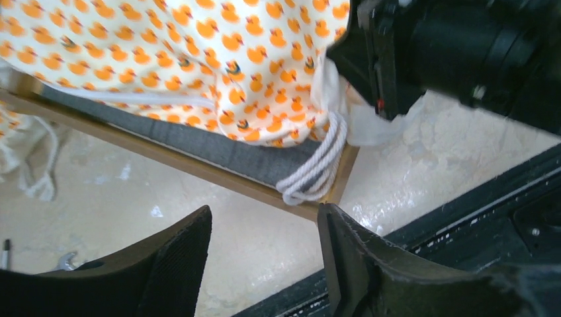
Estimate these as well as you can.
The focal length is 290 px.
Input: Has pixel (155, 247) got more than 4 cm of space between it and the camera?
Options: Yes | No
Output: Yes
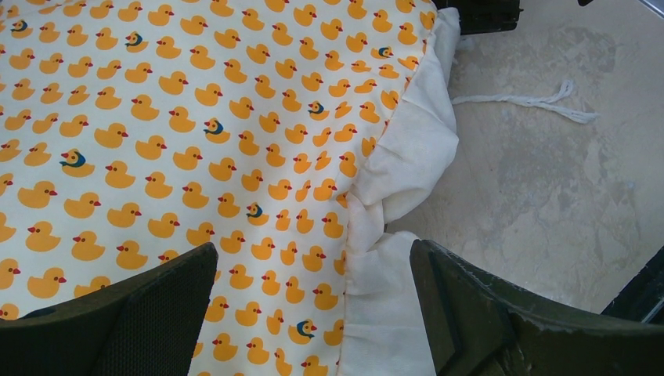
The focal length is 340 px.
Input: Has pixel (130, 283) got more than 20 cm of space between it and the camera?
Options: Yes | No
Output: No
